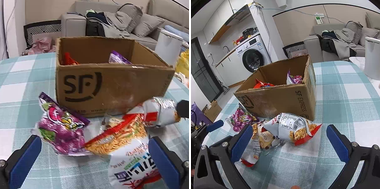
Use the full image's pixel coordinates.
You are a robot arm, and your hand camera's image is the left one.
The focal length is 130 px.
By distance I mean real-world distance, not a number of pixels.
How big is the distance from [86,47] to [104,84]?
0.177 metres

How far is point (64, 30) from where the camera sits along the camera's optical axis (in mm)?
1214

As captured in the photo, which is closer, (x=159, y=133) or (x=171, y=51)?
(x=159, y=133)

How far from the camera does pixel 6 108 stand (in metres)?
0.260

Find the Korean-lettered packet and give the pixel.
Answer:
(133, 173)

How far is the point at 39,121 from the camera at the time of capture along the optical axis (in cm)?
17.2

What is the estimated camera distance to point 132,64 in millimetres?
205

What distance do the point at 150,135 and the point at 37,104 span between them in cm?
25.9

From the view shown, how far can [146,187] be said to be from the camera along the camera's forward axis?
0.152m

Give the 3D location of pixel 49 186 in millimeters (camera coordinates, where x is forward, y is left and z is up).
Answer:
(147, 68, -138)

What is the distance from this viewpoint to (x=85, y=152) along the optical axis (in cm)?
18.5

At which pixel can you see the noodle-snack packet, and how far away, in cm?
(119, 139), 15.8 cm

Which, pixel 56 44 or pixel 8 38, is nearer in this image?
pixel 56 44

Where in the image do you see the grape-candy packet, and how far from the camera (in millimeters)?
(63, 129), 176 millimeters

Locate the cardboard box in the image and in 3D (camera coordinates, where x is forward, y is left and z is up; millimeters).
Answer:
(113, 85), at (220, -32, 16)

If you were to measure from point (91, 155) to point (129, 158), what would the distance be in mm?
82

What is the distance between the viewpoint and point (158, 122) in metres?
0.206

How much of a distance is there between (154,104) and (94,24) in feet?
4.296

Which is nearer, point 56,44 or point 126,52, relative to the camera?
point 56,44

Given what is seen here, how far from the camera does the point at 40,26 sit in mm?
1737

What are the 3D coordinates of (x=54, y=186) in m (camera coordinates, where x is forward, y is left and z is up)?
(0.148, 0.060, -0.137)
